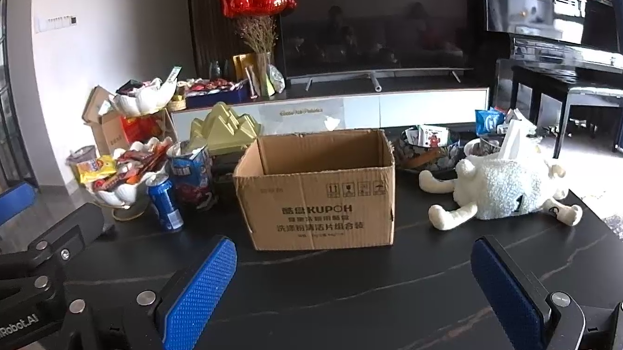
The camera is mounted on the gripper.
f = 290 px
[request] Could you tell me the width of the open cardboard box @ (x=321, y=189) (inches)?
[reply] Approx. 9.2 in
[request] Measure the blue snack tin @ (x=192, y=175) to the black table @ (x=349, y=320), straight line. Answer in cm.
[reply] Approx. 41.6 cm
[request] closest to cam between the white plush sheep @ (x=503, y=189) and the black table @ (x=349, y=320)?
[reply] The black table
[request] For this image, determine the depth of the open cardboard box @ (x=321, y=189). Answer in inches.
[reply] Approx. 15.6 in
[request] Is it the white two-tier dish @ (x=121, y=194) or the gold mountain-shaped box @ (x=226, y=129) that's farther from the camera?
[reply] The gold mountain-shaped box
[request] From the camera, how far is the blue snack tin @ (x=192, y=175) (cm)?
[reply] Approx. 52.3 cm
